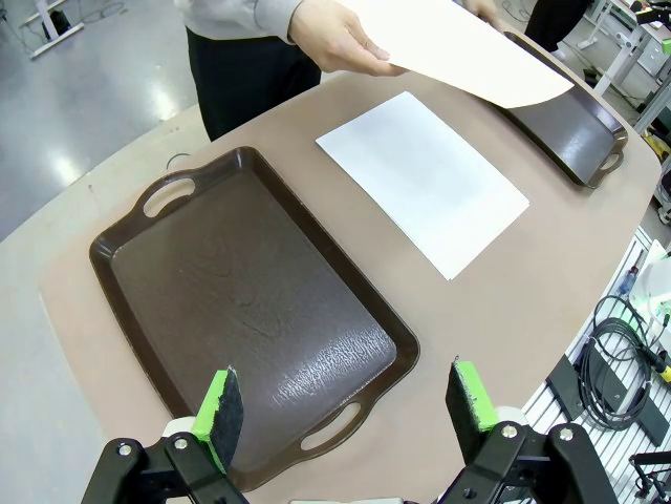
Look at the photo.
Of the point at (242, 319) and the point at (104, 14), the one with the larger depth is the point at (104, 14).
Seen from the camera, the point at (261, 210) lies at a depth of 0.52 metres.
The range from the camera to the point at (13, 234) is 1.39 metres.
